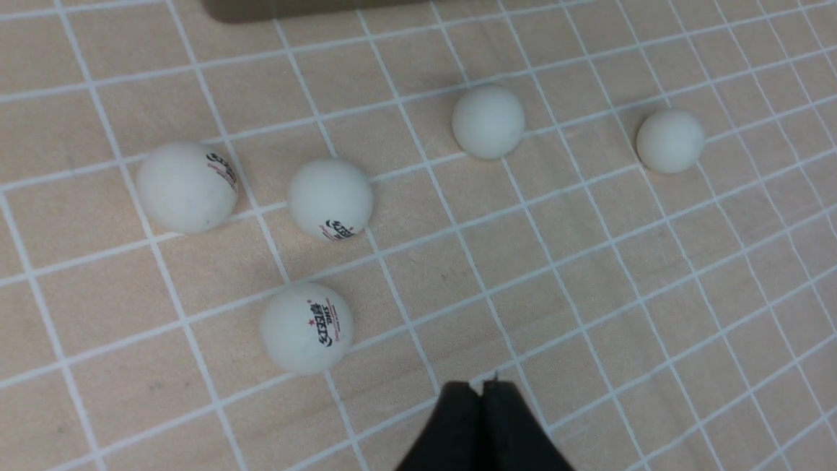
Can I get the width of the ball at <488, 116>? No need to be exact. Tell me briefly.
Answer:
About 40 mm across.
